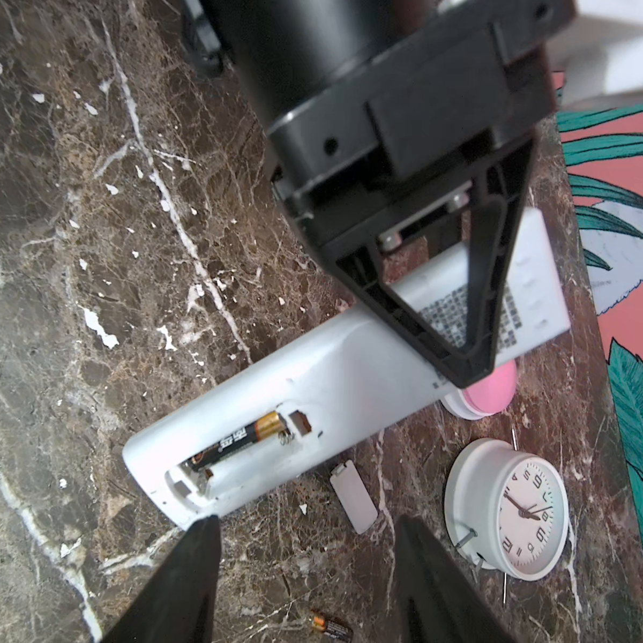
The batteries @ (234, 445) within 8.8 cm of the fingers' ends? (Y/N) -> Y
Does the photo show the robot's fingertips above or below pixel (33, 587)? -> The robot's fingertips appear above pixel (33, 587) in the photo.
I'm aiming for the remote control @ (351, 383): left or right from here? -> Right, as far as I can tell.
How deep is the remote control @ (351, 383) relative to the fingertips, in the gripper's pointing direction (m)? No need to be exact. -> Close to 0.06 m.
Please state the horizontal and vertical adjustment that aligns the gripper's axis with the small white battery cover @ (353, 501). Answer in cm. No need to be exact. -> Move the gripper 4 cm to the right and 17 cm down.
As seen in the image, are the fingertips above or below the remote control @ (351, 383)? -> The fingertips appear below the remote control @ (351, 383) in the image.
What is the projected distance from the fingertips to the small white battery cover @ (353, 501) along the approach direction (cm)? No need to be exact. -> 15 cm from the fingertips.
